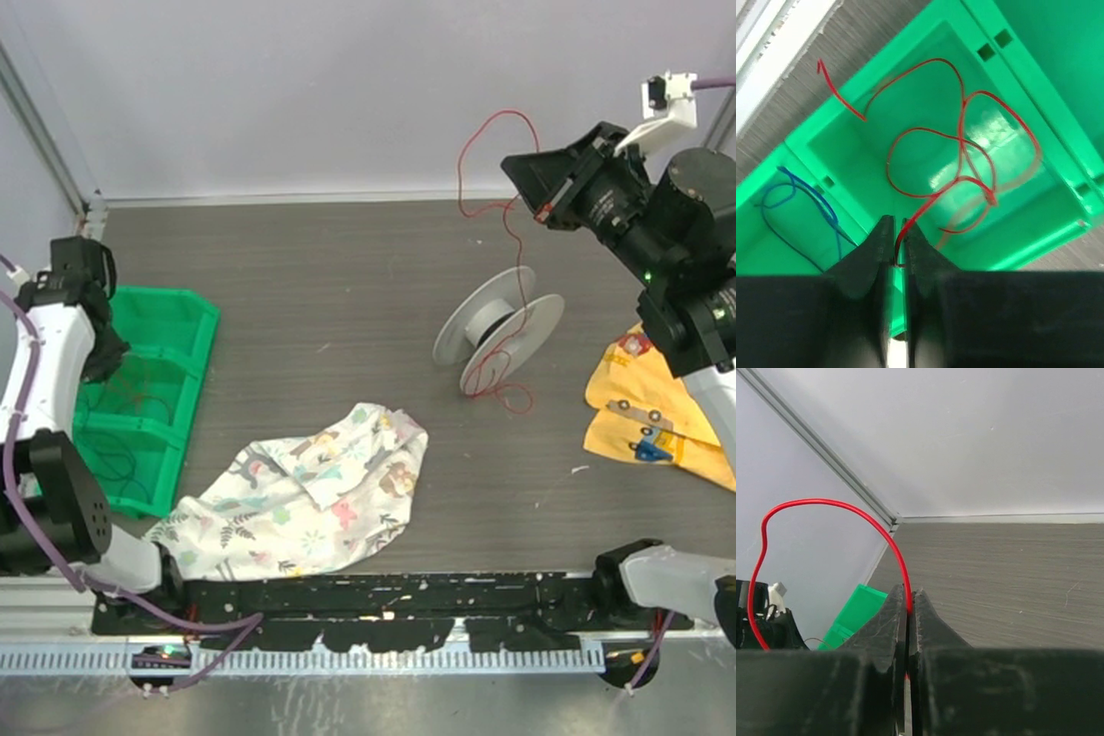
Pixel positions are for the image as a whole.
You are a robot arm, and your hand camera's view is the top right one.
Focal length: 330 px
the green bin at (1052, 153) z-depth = 18 centimetres
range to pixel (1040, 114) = 17 centimetres
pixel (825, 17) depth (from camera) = 25 centimetres
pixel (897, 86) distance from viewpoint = 24 centimetres
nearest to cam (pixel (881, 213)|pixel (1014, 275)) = pixel (1014, 275)
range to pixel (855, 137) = 25 centimetres
